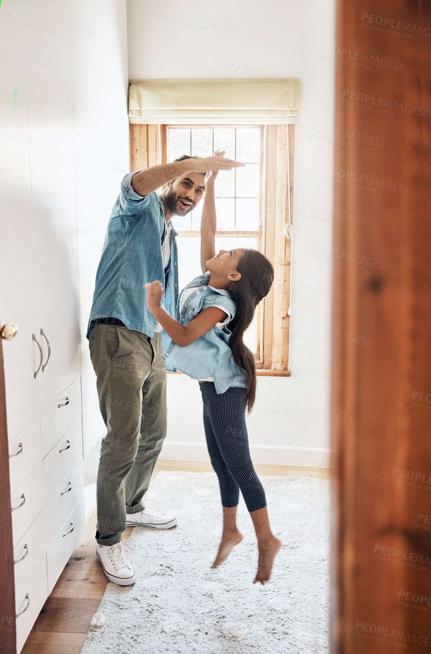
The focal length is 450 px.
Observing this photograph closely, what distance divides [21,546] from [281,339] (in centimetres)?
179

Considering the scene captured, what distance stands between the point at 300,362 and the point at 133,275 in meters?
1.36

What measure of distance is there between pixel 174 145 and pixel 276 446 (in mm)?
1935

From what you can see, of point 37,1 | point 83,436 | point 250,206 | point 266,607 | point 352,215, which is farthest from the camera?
point 250,206

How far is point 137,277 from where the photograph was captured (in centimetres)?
173

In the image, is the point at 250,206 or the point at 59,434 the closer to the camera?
the point at 59,434

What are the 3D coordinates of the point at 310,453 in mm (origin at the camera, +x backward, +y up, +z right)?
(-2773, -779, 583)

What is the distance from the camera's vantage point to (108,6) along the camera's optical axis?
7.24 feet

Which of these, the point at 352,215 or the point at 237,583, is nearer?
the point at 352,215

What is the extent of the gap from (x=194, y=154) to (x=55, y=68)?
48.8 inches

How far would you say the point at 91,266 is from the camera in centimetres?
204

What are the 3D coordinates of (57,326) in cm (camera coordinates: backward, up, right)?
(-162, 0, -57)

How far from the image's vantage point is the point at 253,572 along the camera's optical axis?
183cm

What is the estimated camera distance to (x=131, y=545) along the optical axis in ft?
6.50

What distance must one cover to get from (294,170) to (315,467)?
1.77 metres

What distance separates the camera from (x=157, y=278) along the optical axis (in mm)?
1784

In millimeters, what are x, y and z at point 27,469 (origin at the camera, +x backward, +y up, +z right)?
(-1372, -433, -570)

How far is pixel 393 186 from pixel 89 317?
1621 millimetres

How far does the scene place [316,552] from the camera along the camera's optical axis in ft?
6.46

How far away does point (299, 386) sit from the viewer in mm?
2738

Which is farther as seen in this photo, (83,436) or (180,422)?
(180,422)

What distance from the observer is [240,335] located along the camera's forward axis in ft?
5.44

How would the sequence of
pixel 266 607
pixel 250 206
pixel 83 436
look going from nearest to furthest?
pixel 266 607
pixel 83 436
pixel 250 206
